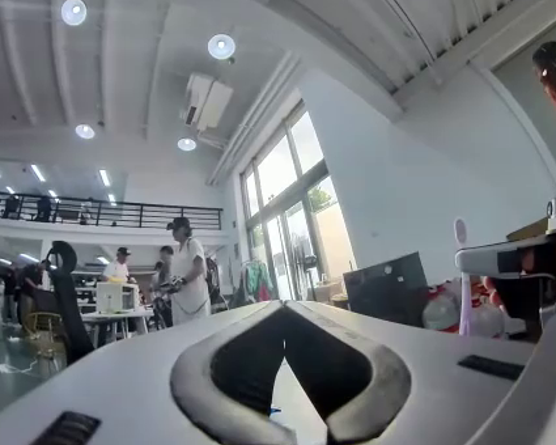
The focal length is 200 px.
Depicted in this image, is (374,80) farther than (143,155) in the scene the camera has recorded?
No

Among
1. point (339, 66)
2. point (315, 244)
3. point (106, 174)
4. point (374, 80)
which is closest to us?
point (339, 66)

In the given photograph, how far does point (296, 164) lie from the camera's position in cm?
424.2

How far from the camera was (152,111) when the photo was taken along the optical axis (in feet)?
16.645

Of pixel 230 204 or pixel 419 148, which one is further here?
pixel 230 204

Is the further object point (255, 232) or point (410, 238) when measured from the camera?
point (255, 232)

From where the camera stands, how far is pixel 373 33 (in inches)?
49.42

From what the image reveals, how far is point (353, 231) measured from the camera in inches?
106.93

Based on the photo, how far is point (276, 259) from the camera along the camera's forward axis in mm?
4869

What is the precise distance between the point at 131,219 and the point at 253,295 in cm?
449.4

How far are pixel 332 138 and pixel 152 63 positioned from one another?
5.161 m

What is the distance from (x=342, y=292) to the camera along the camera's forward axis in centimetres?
287.9

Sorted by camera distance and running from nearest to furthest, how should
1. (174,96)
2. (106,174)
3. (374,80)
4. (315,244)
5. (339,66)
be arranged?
(339,66), (374,80), (315,244), (174,96), (106,174)

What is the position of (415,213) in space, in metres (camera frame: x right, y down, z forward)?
(1.588, -0.074, 2.020)

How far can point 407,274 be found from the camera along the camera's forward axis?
147.2 cm

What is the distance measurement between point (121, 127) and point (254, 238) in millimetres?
6041

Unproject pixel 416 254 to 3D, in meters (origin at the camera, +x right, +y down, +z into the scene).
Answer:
(1.338, 0.333, 1.690)

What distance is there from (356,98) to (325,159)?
1.087 metres

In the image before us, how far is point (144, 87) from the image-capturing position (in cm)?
434.1

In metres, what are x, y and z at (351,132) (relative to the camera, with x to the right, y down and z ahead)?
(1.109, -1.343, 2.696)

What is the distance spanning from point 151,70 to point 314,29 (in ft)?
17.555

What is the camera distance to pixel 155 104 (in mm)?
4854

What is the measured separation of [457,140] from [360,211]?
1.484 metres
